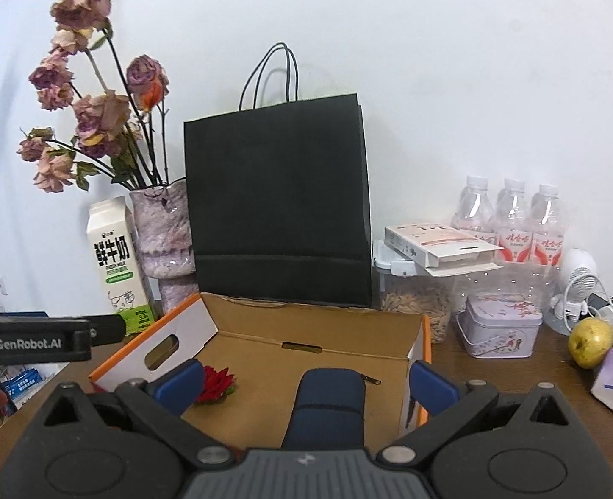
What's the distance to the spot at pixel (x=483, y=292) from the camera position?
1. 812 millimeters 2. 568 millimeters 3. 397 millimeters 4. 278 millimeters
3
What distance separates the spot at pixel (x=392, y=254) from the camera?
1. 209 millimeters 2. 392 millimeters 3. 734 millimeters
2
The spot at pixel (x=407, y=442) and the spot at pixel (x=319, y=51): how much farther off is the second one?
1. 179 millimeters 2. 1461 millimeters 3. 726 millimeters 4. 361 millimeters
4
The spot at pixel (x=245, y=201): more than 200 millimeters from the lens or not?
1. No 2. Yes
2
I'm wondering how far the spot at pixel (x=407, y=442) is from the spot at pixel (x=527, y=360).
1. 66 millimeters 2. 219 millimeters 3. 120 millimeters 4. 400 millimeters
4
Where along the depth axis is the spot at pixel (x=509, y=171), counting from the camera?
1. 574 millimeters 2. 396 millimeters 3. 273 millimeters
2
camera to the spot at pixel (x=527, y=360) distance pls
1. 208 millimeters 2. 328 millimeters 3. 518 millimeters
2
